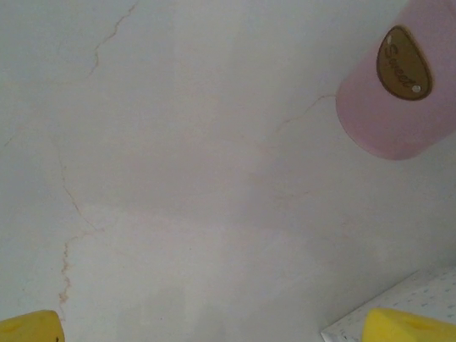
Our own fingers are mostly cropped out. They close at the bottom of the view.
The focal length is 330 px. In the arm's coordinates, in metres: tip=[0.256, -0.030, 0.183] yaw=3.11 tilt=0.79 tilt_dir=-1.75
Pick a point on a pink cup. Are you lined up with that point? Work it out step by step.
Pink cup: pixel (409, 85)
Spot straight below the gripper: (180, 320)
Offset right in the picture: about 0.158 m
Offset up in the picture: about 0.160 m
Picture right, in the arm's axes = (cos(yaw), sin(yaw)) = (cos(3.11), sin(3.11)) = (-1.000, 0.032)
Picture up, in the arm's axes = (-sin(yaw), cos(yaw)) = (-0.032, -1.000)
Move = offset right * picture right + offset up * picture up = 0.158 * (-1.000, 0.032) + 0.160 * (-0.032, -1.000) = (-0.163, -0.155) m
New position = tip + move = (0.256, -0.030) + (-0.163, -0.155) = (0.093, -0.185) m
Distance to move = sqrt((-0.163)^2 + (-0.155)^2) = 0.225 m
Lined up (within 0.02 m)? 0.225 >= 0.02, so no
